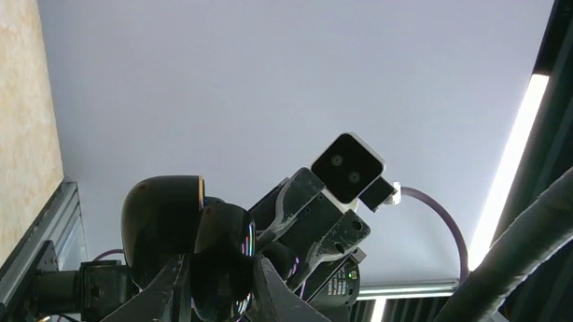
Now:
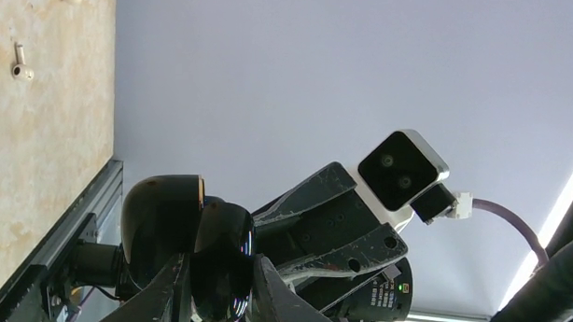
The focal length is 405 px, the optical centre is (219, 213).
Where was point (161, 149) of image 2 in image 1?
[113, 165]
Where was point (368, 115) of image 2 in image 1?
[311, 103]
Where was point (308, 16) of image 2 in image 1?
[237, 14]
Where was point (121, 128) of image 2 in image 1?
[69, 149]
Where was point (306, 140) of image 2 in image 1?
[255, 136]
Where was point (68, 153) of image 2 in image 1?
[10, 185]
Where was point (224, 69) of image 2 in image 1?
[163, 77]
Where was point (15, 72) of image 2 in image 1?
out of view
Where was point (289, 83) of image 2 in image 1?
[230, 82]
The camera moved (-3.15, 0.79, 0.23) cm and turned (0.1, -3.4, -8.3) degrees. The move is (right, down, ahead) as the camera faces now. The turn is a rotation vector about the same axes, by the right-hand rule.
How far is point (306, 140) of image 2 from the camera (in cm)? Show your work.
Match in image 1: (255, 136)
Lens distortion: small
With the camera's turn undone = (255, 136) rotated by (-0.1, 3.4, 8.3) degrees = (290, 144)
Shift in x = 290 − 306 = -16 px
Pixels from centre = 290 − 219 = 71 px
Depth = (focal length × move right − pixels from centre × move ahead) ÷ shift = (405 × (-3.15) − 71 × 0.23) ÷ (-16) = (-1275.75 − 16.33) ÷ (-16) = -1292.08 ÷ (-16) = 80.8 cm
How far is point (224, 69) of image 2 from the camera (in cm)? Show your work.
Match in image 1: (163, 77)
Lens distortion: small
With the camera's turn undone = (163, 77) rotated by (-0.1, 3.4, 8.3) degrees = (207, 74)
Shift in x = 207 − 224 = -17 px
Pixels from centre = 207 − 219 = -12 px
Depth = (focal length × move right − pixels from centre × move ahead) ÷ shift = (405 × (-3.15) − (-12) × 0.23) ÷ (-17) = (-1275.75 − (-2.76)) ÷ (-17) = -1272.99 ÷ (-17) = 74.9 cm
